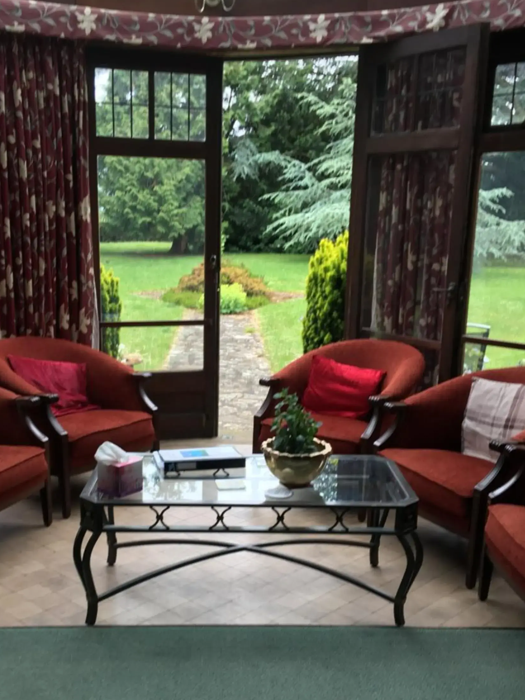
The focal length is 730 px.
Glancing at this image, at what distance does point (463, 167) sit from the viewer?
394cm

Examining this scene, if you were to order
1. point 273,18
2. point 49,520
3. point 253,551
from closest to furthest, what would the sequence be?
1. point 253,551
2. point 49,520
3. point 273,18

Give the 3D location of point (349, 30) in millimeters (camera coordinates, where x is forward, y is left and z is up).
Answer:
(4224, -488, 1792)

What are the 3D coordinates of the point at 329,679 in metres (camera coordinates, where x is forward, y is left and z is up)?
(2.38, -0.23, -1.11)

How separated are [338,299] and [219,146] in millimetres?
1886

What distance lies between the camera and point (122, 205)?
4.72 meters

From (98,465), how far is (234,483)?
21.9 inches

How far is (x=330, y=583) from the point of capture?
3.07m

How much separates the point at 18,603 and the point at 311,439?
1346 mm

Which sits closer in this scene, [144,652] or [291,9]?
[144,652]

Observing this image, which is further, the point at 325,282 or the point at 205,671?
the point at 325,282

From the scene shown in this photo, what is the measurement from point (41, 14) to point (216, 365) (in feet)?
7.66

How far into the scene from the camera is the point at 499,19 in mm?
3811

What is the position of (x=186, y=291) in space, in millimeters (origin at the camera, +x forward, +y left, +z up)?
(4919, 511, 393)

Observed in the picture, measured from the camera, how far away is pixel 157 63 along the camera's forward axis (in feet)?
15.1

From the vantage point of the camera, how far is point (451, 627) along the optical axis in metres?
2.75

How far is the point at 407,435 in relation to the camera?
3673mm

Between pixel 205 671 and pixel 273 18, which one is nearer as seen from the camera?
pixel 205 671

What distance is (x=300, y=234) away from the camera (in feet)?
33.4

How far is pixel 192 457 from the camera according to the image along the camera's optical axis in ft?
10.0

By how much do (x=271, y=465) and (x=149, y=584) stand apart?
30.1 inches

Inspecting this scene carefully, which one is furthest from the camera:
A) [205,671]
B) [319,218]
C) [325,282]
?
[319,218]

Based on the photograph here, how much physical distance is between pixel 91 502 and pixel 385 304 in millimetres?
2588
